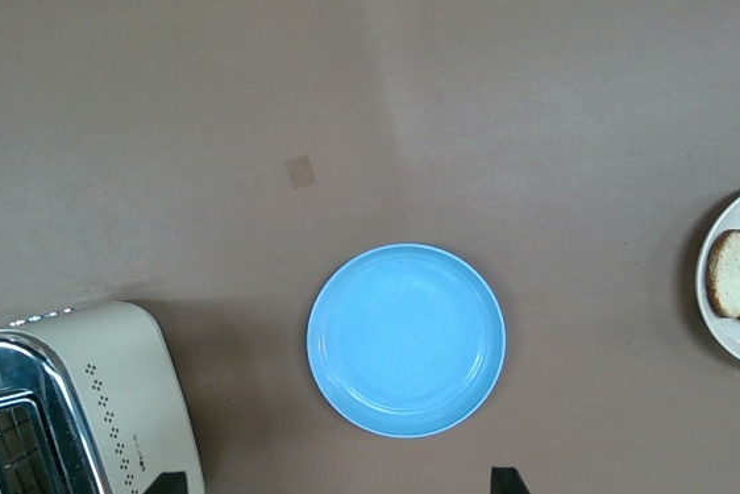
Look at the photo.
**After exchanging the two side halves of this picture, would the left half contain the toaster at column 69, row 410?**
no

**Gust hitting the toaster at column 69, row 410 on its outward-facing side: would it move right or left in the photo?**
right

